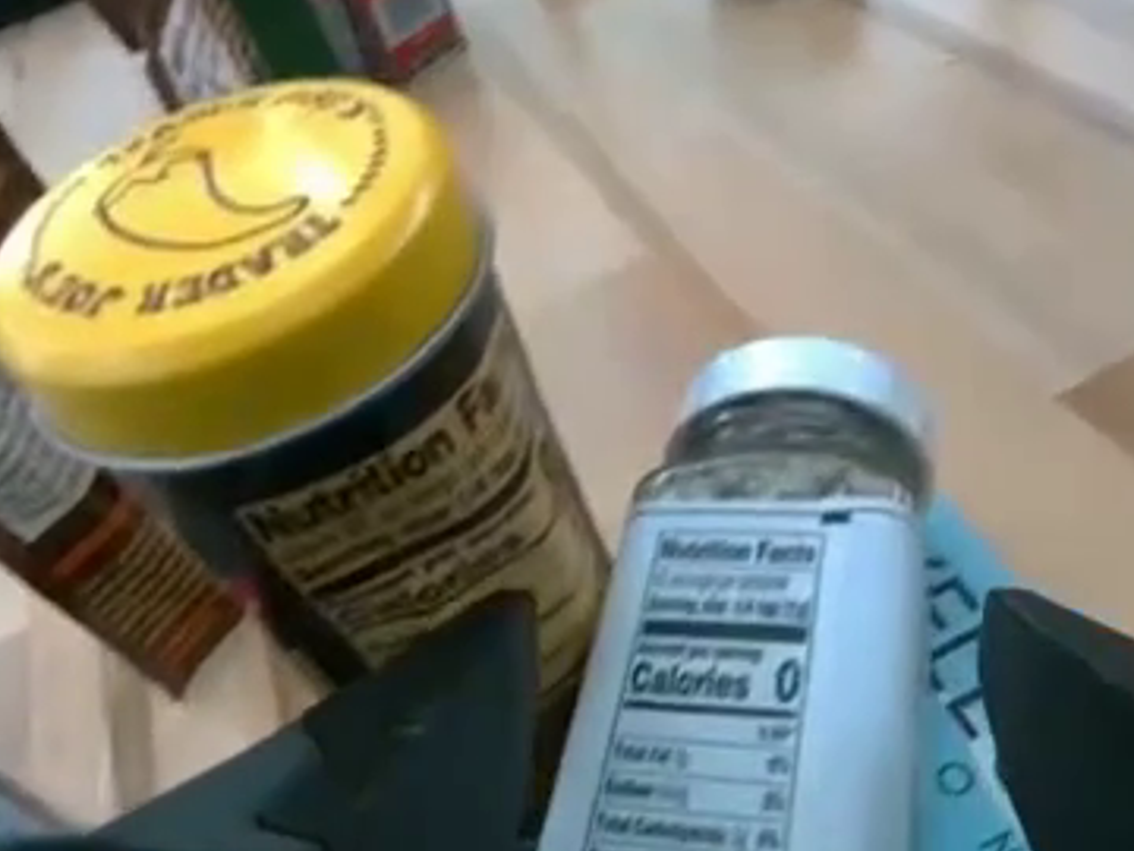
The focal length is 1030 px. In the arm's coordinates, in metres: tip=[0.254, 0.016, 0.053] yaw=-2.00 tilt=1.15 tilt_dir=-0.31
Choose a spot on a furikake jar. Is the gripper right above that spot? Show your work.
Furikake jar: at (744, 688)
Where the gripper would land: (804, 721)
Gap right in the image ≈ -0.007 m
Gap up in the image ≈ 0.006 m
Image right, in the arm's axes = (cos(yaw), sin(yaw)) = (cos(-2.00), sin(-2.00)) = (-0.416, -0.909)
Image up, in the arm's axes = (-sin(yaw), cos(yaw)) = (0.909, -0.416)
Move = gap right · image right + gap up · image up = -0.007 · (-0.416, -0.909) + 0.006 · (0.909, -0.416) = (0.008, 0.004) m
New position = tip + move = (0.254, 0.016) + (0.008, 0.004) = (0.262, 0.020) m
Length of the move = √(0.008² + 0.004²) = 0.009 m
Lined up (within 0.02 m)? 0.009 < 0.02, so yes
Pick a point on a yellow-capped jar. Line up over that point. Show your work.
Yellow-capped jar: at (272, 345)
Where the gripper would land: (804, 721)
Gap right in the image ≈ -0.034 m
Gap up in the image ≈ 0.005 m
Image right, in the arm's axes = (cos(yaw), sin(yaw)) = (cos(-2.00), sin(-2.00)) = (-0.416, -0.909)
Image up, in the arm's axes = (-sin(yaw), cos(yaw)) = (0.909, -0.416)
Move = gap right · image right + gap up · image up = -0.034 · (-0.416, -0.909) + 0.005 · (0.909, -0.416) = (0.019, 0.029) m
New position = tip + move = (0.254, 0.016) + (0.019, 0.029) = (0.273, 0.045) m
Length of the move = √(0.019² + 0.029²) = 0.035 m
Lined up before moving (within 0.02 m)? 0.035 ≥ 0.02, so no
